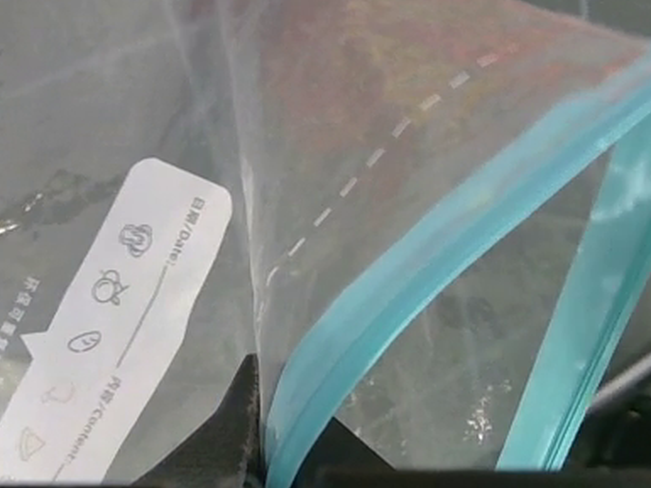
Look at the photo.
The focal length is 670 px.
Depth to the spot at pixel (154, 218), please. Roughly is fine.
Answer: 10 inches.
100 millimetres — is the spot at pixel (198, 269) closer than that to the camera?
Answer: No.
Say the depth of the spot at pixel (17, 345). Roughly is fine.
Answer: 10 inches.
